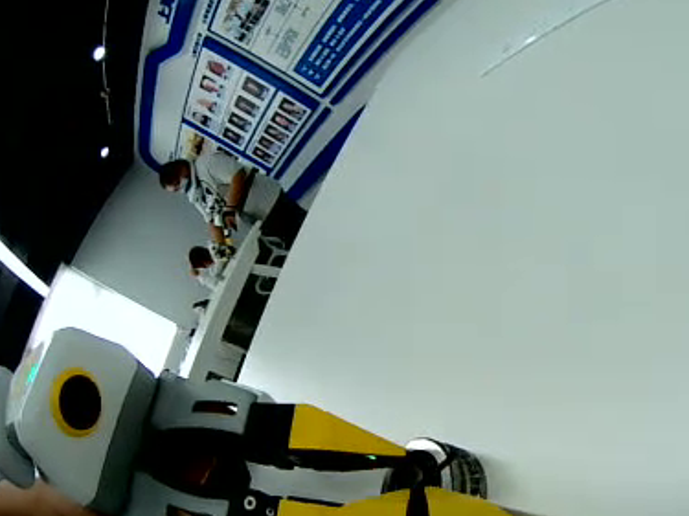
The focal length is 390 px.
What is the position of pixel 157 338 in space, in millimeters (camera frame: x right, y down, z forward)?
(-2056, 791, 3809)

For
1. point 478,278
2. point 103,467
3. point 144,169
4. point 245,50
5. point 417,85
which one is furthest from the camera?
point 144,169

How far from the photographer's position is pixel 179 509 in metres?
0.132

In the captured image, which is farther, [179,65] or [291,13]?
[179,65]

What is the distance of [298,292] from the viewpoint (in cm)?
49.2

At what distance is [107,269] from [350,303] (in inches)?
170.95

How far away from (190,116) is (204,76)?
568mm

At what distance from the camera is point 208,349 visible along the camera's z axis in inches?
79.96

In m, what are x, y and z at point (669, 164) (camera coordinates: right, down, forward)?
(0.126, -0.043, 0.112)

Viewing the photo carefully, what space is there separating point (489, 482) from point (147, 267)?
4409 millimetres

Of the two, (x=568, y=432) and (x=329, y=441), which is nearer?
(x=568, y=432)

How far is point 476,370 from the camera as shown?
0.512ft

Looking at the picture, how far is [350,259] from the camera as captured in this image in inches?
15.06

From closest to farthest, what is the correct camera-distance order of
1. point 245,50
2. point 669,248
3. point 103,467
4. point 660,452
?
point 660,452 < point 669,248 < point 103,467 < point 245,50

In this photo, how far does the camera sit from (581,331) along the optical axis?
0.118 metres

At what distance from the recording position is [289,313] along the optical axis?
0.485 m

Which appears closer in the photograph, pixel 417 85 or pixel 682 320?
pixel 682 320

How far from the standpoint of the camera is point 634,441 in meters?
0.079

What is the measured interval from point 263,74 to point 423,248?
278.9 centimetres

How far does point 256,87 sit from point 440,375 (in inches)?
117.74

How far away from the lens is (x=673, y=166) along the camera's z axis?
0.361ft

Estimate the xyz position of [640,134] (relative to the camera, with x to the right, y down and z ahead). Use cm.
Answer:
(13.0, -6.2, 13.4)

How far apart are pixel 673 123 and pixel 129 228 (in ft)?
15.151
